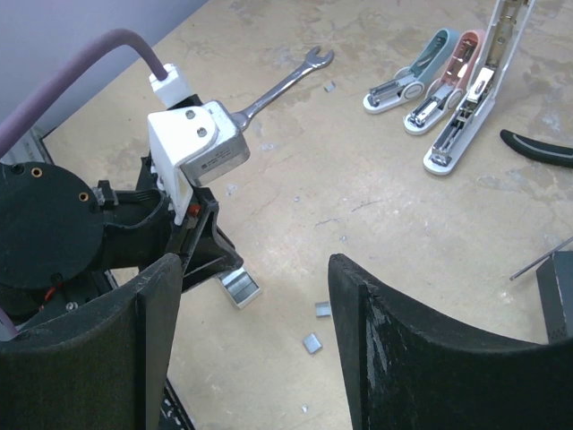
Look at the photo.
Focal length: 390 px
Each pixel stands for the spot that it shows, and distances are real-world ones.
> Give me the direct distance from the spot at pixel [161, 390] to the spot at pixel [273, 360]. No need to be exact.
11 in
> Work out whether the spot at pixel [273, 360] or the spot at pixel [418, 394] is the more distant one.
The spot at pixel [273, 360]
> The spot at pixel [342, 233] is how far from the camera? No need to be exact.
16 in
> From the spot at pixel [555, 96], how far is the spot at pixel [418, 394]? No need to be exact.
18 in
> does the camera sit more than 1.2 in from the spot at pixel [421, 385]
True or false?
True
